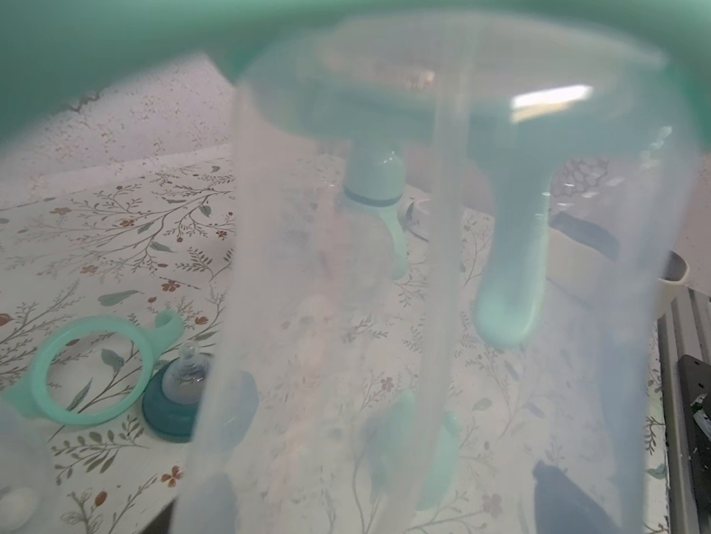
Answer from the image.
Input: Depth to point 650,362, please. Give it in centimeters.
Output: About 39.8 cm.
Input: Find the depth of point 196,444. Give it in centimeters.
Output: About 28.2 cm.
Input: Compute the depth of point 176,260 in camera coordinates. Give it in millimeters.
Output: About 438 mm.
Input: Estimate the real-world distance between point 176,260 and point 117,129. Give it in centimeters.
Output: About 26.2 cm.
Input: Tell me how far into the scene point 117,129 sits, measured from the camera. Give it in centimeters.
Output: About 57.6 cm.
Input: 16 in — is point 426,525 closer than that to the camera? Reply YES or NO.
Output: YES.
